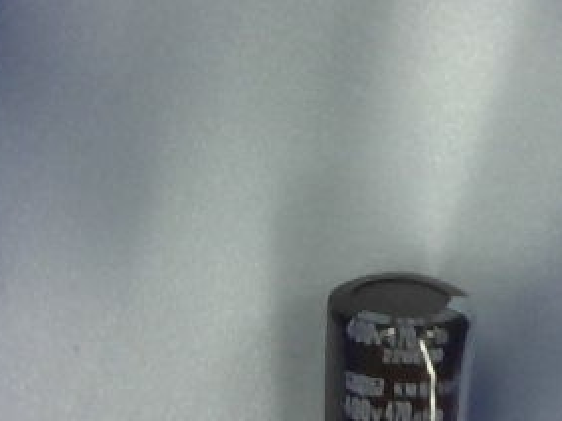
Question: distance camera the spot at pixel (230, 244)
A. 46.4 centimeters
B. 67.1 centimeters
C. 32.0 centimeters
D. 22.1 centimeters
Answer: D.

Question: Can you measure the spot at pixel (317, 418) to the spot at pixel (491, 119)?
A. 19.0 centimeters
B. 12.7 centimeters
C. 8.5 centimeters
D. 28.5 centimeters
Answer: C.

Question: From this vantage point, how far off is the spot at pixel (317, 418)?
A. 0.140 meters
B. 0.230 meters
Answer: B.

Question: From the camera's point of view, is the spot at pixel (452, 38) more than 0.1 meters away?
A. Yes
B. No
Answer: A.

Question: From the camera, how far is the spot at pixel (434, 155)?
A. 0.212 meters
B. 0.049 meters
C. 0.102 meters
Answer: A.

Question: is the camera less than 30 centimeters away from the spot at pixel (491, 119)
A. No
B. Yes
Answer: B.

